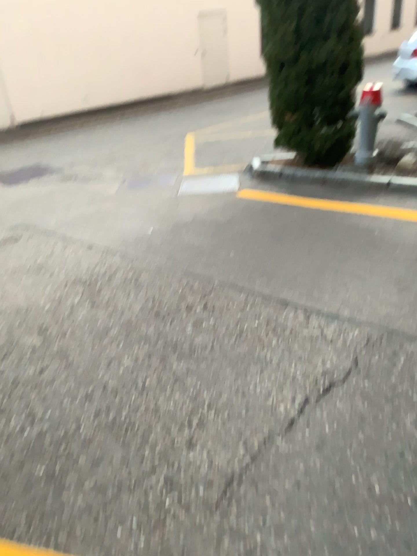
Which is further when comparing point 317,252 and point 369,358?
point 317,252

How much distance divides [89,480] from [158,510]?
34 centimetres

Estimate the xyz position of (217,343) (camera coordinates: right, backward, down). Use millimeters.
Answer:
(55, -2617, 406)

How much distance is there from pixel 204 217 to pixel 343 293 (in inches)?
79.7

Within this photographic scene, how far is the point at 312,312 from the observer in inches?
109

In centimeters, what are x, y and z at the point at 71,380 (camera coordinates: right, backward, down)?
(-73, -247, 58)

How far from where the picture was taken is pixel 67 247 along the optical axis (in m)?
4.32

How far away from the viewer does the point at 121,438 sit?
205cm

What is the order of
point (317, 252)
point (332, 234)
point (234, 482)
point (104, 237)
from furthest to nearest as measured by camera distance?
point (104, 237) > point (332, 234) > point (317, 252) > point (234, 482)

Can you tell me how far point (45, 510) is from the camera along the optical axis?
5.81 feet

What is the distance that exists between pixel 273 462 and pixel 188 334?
41.1 inches

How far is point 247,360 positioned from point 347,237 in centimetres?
179

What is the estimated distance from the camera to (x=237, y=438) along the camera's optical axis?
1.97 meters

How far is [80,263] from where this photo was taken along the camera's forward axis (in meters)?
3.94

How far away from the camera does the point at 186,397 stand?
7.36 ft

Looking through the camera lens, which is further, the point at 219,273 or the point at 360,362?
the point at 219,273

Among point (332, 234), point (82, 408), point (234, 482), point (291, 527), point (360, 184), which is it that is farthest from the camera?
point (360, 184)

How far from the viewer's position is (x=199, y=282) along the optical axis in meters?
3.33

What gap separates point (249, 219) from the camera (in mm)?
4422

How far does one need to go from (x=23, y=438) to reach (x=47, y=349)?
715 millimetres

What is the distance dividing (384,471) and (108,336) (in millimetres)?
1703

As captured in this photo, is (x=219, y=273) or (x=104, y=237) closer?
(x=219, y=273)

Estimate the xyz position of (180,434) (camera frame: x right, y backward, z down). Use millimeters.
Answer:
(-121, -2035, 719)
